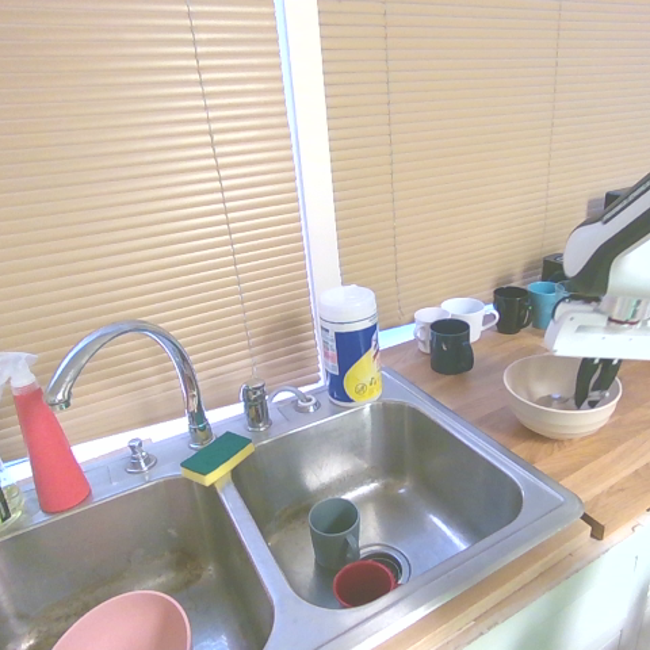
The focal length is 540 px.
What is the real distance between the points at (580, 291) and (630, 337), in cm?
18.8
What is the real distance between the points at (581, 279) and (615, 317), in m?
0.161
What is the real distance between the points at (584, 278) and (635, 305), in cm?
15.1
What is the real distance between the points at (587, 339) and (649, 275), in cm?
17.9
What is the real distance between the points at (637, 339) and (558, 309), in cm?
13.4
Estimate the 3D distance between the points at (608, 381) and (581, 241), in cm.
29.3
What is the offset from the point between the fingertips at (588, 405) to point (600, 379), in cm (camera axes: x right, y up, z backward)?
0.9, 4.5, 2.6
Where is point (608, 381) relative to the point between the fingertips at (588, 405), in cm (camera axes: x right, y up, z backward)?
2.0, 4.3, 3.1
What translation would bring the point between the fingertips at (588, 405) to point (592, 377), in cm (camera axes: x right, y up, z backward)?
-0.8, 5.0, 3.7
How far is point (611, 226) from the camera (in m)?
0.607
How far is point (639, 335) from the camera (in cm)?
81.0
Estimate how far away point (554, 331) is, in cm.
79.7
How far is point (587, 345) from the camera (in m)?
0.807
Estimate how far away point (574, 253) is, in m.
0.665
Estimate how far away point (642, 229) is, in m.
0.562
